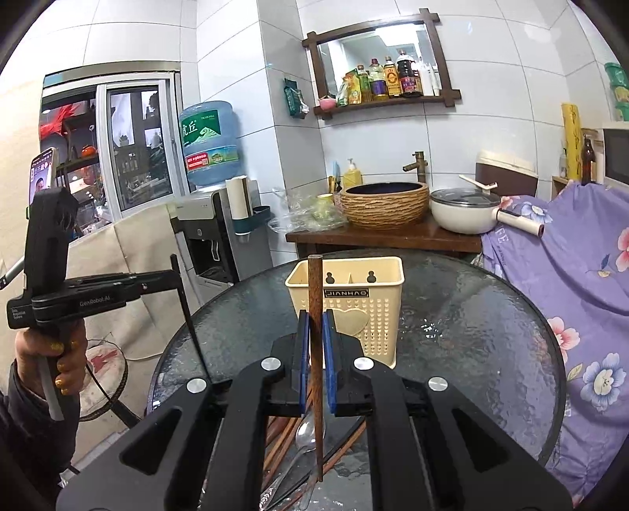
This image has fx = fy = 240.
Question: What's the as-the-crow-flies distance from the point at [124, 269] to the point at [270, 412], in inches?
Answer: 45.3 in

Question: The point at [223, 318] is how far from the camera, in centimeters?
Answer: 51.7 cm

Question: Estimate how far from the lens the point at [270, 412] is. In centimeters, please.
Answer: 6.2 cm

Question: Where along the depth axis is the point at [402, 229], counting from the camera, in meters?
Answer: 0.882 m

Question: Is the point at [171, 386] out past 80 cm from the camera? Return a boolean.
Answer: false

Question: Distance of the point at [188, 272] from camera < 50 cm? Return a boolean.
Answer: false

